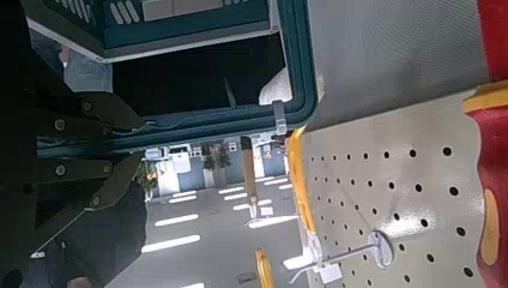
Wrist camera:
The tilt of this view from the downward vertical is 76 degrees.
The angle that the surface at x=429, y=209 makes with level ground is 2 degrees.
